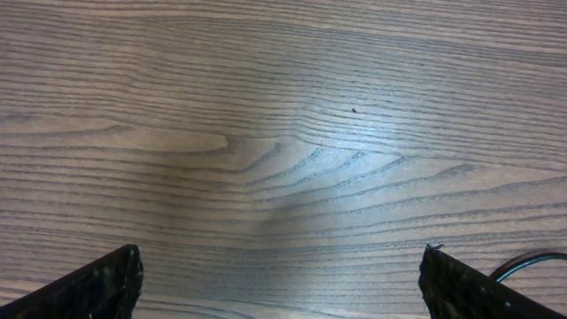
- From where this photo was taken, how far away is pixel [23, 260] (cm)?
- About 21.2 cm.
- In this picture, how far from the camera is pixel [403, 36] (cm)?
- Approximately 21.9 cm.
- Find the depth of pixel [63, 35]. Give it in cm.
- I'd say 21.4 cm.
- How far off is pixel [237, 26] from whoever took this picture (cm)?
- That's 21.7 cm.
